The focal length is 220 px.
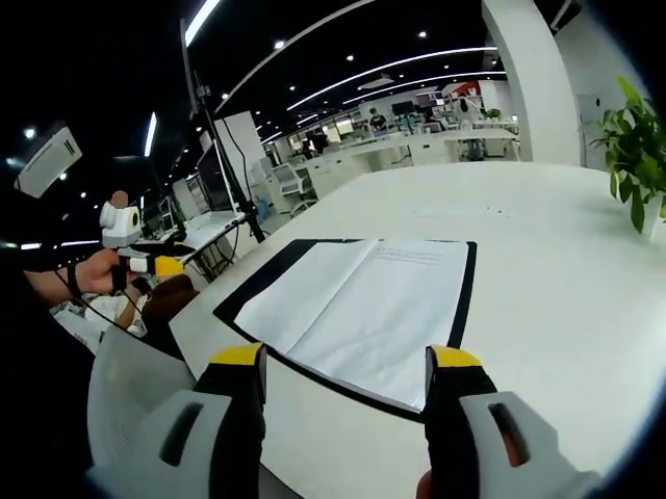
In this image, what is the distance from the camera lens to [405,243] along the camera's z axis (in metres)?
0.411

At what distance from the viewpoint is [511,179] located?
55.0 cm

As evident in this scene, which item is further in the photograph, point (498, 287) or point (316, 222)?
point (316, 222)

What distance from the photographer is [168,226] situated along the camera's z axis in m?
1.242

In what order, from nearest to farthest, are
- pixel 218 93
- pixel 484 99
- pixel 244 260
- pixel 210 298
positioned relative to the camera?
pixel 210 298 → pixel 244 260 → pixel 218 93 → pixel 484 99

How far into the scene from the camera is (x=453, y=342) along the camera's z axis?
0.705 ft

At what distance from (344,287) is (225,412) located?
0.314 meters

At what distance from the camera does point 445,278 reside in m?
0.300

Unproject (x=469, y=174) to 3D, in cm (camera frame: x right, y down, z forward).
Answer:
(48.7, -30.6, 69.5)

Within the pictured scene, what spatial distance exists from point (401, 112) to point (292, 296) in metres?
6.065

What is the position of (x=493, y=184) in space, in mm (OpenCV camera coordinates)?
(482, -223, 551)

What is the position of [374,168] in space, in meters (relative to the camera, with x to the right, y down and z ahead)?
(0.483, -1.271, 3.066)

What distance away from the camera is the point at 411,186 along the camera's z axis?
0.746m

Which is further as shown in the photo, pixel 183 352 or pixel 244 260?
pixel 244 260

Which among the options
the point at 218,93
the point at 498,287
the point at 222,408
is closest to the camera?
the point at 222,408

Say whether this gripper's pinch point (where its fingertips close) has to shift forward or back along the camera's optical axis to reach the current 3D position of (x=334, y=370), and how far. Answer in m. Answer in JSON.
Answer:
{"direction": "forward", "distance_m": 0.100}

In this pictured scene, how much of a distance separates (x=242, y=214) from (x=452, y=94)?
7.647 m

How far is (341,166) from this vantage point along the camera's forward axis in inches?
103.73

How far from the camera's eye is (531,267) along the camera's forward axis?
250 millimetres

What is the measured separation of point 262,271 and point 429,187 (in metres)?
0.584

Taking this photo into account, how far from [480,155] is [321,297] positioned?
15.209 feet

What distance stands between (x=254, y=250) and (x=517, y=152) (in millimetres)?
2753

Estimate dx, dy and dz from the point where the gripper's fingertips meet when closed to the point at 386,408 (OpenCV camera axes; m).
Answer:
(0.041, 0.093, 0.054)

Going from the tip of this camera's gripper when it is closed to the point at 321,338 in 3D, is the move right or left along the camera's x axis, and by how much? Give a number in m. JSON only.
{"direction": "left", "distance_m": 0.031}

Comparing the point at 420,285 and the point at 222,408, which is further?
the point at 420,285

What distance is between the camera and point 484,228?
15.03 inches

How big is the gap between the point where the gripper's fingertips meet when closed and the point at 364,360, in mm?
116
